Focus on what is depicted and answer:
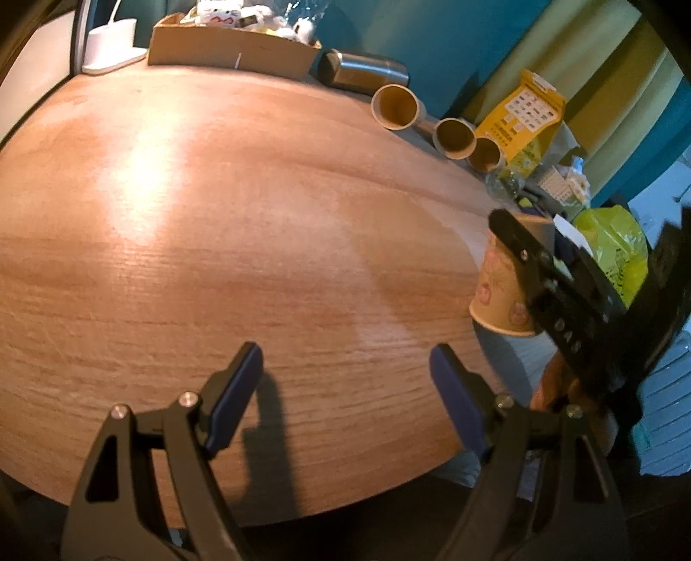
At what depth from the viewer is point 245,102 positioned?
0.23 metres

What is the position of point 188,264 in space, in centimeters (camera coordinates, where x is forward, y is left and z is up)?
(13.1, 8.8, 0.8)

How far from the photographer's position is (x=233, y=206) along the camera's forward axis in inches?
6.40

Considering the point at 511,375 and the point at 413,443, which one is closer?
the point at 413,443

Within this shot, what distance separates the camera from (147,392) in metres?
0.09

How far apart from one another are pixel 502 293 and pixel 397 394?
0.10 metres

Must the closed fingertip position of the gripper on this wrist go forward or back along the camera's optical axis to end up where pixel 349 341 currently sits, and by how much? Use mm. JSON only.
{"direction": "forward", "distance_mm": 23}

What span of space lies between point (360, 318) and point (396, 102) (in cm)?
35.1

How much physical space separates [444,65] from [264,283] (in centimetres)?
61.3

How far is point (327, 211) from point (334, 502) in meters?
0.20

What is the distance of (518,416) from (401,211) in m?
0.21

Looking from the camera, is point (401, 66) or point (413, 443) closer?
point (413, 443)

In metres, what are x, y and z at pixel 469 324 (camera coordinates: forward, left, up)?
(0.210, -0.108, -0.039)

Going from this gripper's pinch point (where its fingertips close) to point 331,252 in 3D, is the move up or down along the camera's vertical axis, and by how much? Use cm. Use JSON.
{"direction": "up", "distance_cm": 5.3}

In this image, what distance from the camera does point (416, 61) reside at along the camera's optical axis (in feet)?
1.34

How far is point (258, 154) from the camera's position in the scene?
0.652ft

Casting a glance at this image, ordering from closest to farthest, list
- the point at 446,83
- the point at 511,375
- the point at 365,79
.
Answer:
the point at 511,375 → the point at 365,79 → the point at 446,83

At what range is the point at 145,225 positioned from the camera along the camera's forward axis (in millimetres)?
126

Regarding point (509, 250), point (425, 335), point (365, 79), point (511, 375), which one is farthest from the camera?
point (365, 79)

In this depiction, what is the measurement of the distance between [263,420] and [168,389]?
49mm

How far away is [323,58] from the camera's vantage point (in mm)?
328

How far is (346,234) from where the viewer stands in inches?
7.72

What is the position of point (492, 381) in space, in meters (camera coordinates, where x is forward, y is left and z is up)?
(0.191, -0.128, -0.088)

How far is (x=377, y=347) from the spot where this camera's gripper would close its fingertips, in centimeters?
3.7

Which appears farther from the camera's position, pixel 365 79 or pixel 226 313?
pixel 365 79

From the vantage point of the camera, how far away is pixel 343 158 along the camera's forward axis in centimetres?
24.9

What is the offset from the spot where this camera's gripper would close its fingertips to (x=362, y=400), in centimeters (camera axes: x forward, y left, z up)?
(0.7, -1.0, -3.4)
